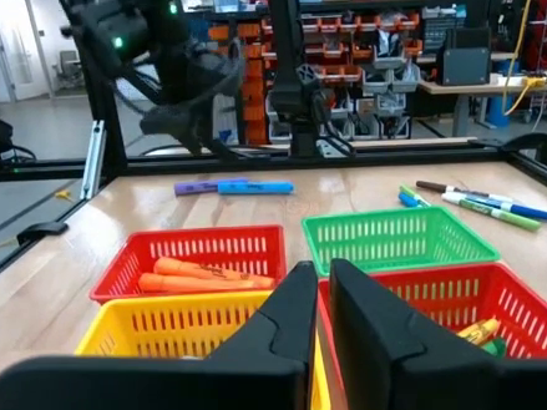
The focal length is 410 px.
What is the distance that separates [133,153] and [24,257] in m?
0.38

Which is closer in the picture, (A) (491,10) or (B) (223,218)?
(B) (223,218)

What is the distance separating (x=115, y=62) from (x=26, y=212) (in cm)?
322.0

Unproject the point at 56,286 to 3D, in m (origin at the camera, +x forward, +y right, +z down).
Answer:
(0.434, -0.230, 0.086)

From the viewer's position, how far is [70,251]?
1.668ft

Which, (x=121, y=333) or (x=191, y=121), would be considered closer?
(x=121, y=333)

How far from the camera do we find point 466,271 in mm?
316

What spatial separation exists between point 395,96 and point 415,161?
155.7 cm

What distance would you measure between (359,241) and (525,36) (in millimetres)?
3874

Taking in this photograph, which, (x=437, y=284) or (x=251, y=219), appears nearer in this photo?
(x=437, y=284)

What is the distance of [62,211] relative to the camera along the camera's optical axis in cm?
65.3

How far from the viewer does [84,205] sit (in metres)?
0.66

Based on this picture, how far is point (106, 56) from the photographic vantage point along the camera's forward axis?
1.387 feet

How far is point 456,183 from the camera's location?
634 millimetres

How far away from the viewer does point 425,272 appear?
313mm

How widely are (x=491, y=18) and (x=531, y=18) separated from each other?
25.19 inches

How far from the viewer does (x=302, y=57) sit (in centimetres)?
67.5

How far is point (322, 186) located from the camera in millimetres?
665

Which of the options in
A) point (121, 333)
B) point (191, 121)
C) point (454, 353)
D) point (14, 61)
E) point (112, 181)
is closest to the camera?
point (454, 353)

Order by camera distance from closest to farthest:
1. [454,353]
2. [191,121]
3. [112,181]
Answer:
1. [454,353]
2. [191,121]
3. [112,181]

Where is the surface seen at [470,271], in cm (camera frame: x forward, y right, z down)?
(31.6, 15.4, 5.2)

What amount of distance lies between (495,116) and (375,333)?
3742mm

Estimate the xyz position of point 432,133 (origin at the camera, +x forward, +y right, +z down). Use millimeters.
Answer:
(2642, 1040, -463)
